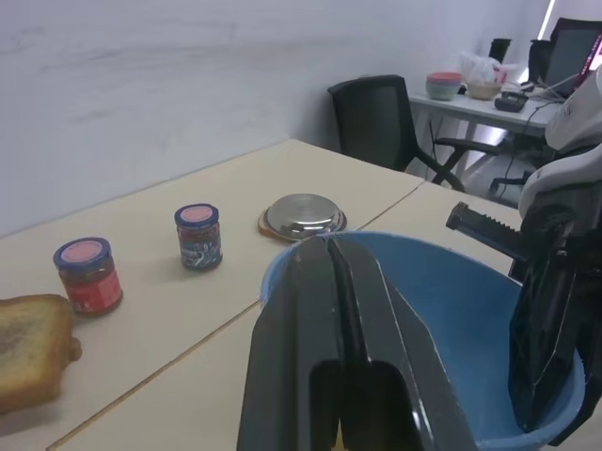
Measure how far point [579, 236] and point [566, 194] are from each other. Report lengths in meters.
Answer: 0.021 m
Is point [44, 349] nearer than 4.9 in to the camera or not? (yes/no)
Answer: no
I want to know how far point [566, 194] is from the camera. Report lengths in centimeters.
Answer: 15.7 cm
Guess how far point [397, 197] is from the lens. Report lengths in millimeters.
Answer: 694 mm
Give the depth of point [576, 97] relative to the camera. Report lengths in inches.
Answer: 7.4 in
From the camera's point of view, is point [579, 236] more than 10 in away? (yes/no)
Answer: no
